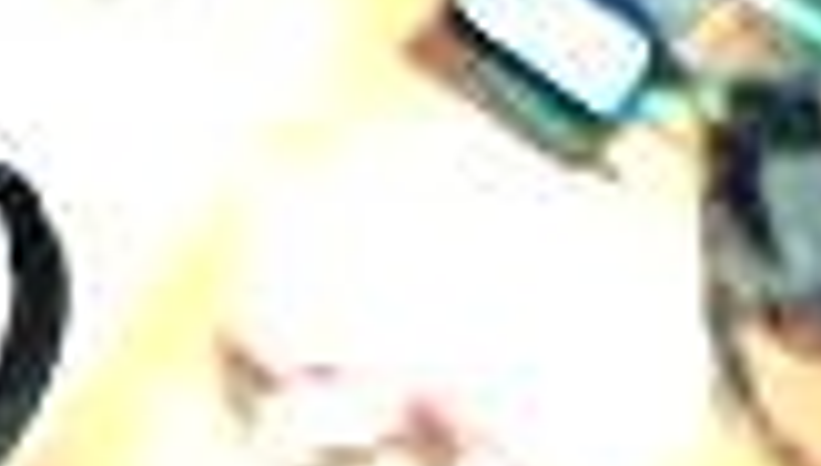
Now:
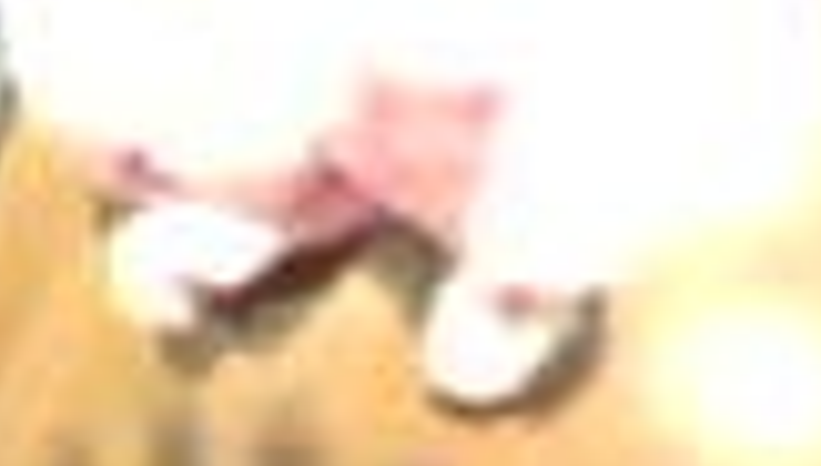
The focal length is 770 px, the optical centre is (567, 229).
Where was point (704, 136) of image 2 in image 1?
[611, 404]
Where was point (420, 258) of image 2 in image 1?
[439, 453]
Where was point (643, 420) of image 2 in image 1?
out of view
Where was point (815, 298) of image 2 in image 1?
out of view
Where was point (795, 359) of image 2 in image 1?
out of view
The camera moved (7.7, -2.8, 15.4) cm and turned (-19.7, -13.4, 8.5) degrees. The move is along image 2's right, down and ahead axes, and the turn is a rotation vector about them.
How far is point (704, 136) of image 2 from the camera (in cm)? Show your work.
In image 1: (611, 404)
Lens distortion: small
With the camera's turn undone = (611, 404) rotated by (19.7, 13.4, -8.5) degrees = (803, 115)
Shift in x = 803 − 704 = 99 px
Pixels from centre = 803 − 567 = 236 px
Depth = (focal length × move right − pixels from centre × move ahead) / shift = (770 × 7.7 − 236 × 15.4) / 99 = (5929 − 3634.4) / 99 = 2294.6 / 99 = 23.2 cm
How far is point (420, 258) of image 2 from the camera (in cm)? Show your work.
In image 1: (439, 453)
Lens distortion: small
With the camera's turn undone = (439, 453) rotated by (19.7, 13.4, -8.5) degrees = (636, 184)
Shift in x = 636 − 420 = 216 px
Pixels from centre = 636 − 567 = 69 px
Depth = (focal length × move right − pixels from centre × move ahead) / shift = (770 × 7.7 − 69 × 15.4) / 216 = (5929 − 1062.6) / 216 = 4866.4 / 216 = 22.5 cm
